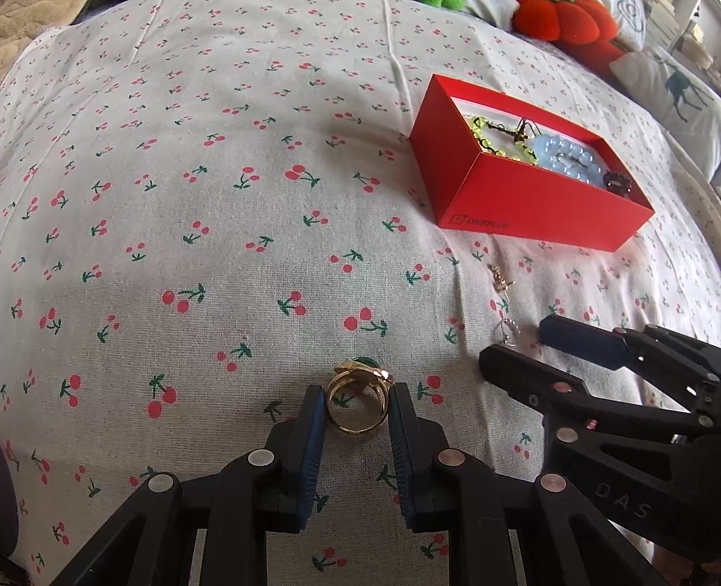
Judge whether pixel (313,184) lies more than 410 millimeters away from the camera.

no

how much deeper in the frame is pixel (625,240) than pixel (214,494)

145 millimeters

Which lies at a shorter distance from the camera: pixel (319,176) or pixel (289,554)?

pixel (289,554)

